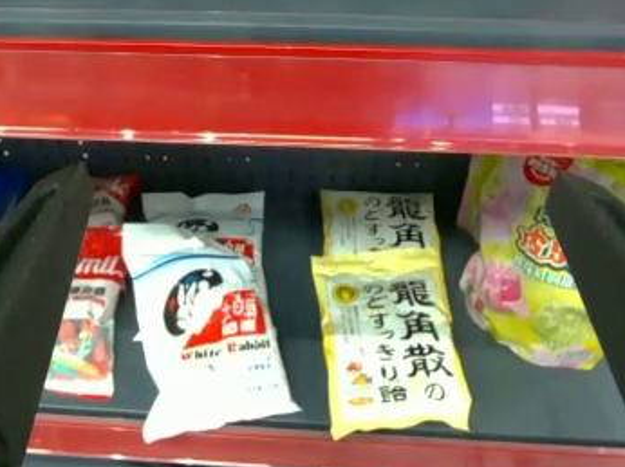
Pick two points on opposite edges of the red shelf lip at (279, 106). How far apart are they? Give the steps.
Actual size ≈ 3.4 cm
Edge pixels: (278, 144), (281, 46)
Apparent size = sqrt((281 - 278)^2 + (144 - 46)^2) = 98 px
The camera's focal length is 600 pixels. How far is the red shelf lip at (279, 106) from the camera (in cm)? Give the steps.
Distance = focal length * actual size / apparent size = 600 * 3.4 / 98 = 20.8 cm
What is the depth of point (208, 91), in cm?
21.1
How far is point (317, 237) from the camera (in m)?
0.56
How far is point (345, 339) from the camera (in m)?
0.48
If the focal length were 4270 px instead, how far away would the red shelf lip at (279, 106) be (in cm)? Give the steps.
Distance = focal length * actual size / apparent size = 4270 * 3.4 / 98 = 148.1 cm
